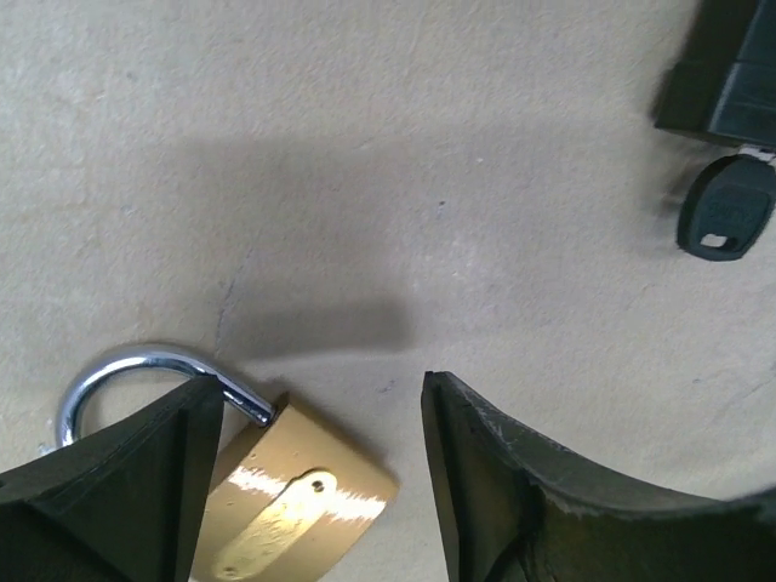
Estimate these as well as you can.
Suppose the image is rotated 180 degrees. Which of the black padlock @ (759,90) or the black key @ (734,190) would end up nearer the bottom edge? The black padlock
If the photo were a map with north at the top, would the black padlock @ (759,90) be south of the black key @ (734,190)? No
Which direction, left or right, would the black key @ (734,190) travel in this view if relocated farther from the gripper on the same side? Right
